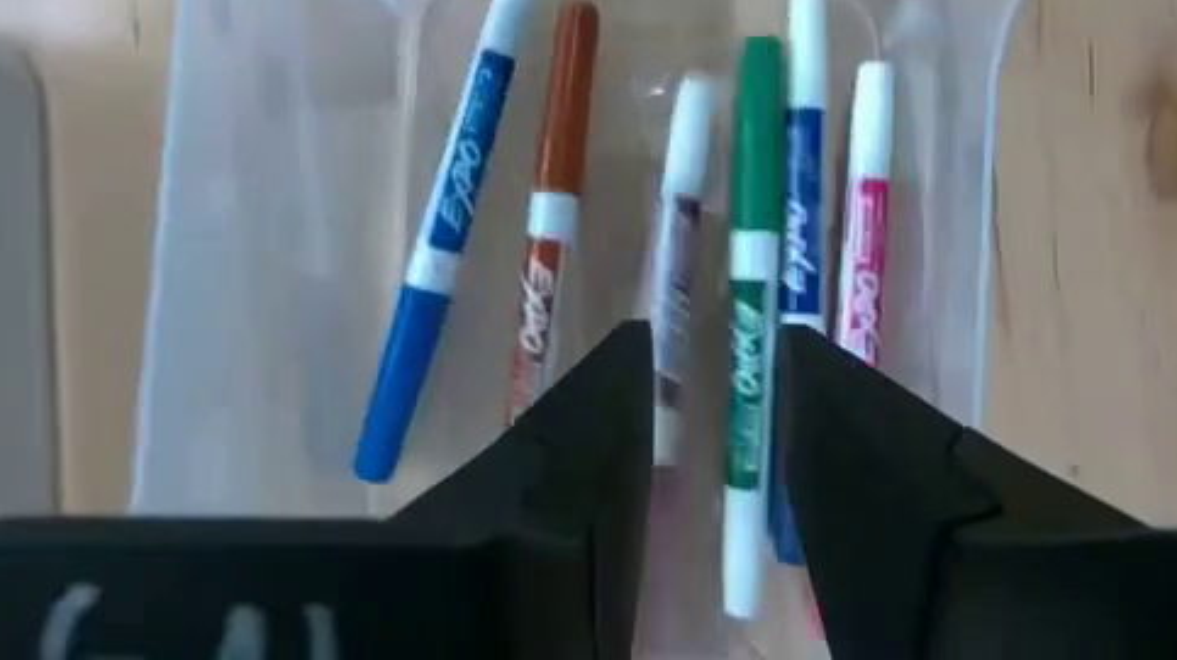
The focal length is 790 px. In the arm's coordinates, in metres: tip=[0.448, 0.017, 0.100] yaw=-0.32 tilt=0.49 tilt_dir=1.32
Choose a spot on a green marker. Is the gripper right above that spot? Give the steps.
Green marker: at (749, 273)
Where the gripper would land: (713, 358)
Gap right in the image: about 0.008 m
Gap up in the image: about 0.020 m
Image right, in the arm's axes = (cos(yaw), sin(yaw)) = (cos(-0.32), sin(-0.32)) = (0.949, -0.315)
Image up, in the arm's axes = (-sin(yaw), cos(yaw)) = (0.315, 0.949)
Move = gap right * image right + gap up * image up = 0.008 * (0.949, -0.315) + 0.020 * (0.315, 0.949) = (0.014, 0.016) m
Goal = tip + move = (0.448, 0.017) + (0.014, 0.016) = (0.462, 0.033) m
Distance to move = sqrt(0.014^2 + 0.016^2) = 0.021 m
Lined up (within 0.02 m)? 0.021 >= 0.02, so no
